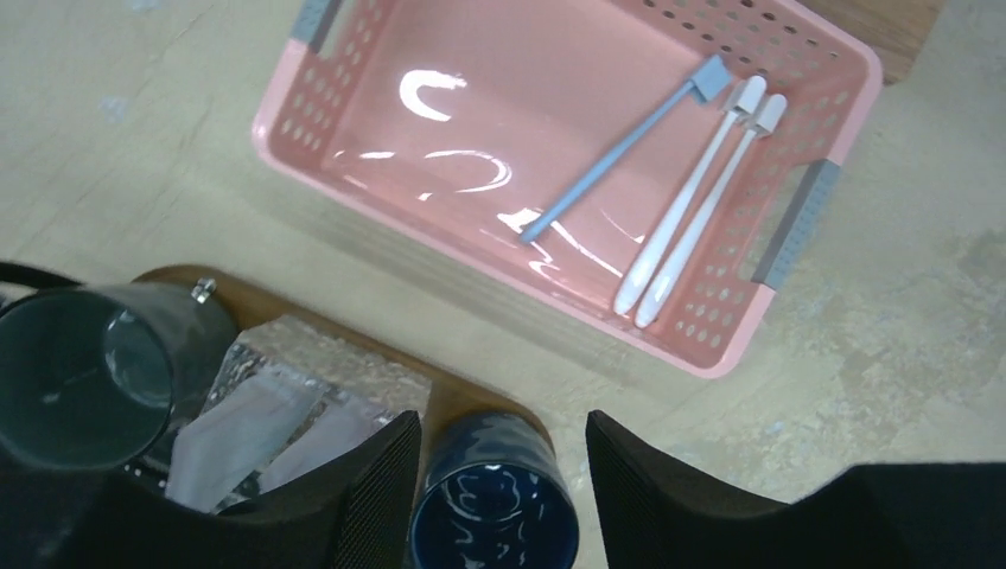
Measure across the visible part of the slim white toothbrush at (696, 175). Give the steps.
Real size ~ 18.6 cm
Edges: (614, 310), (758, 76)
Apparent size = sqrt((758 - 614)**2 + (310 - 76)**2) = 275 px
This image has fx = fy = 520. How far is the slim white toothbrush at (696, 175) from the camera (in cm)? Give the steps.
Distance from the camera = focal length * real size / apparent size = 520 * 18.6 / 275 = 35.2 cm
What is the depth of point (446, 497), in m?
0.30
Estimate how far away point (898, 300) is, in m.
0.39
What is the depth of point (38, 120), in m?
0.33
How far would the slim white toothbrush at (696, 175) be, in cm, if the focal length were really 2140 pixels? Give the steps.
Distance from the camera = focal length * real size / apparent size = 2140 * 18.6 / 275 = 144.7 cm
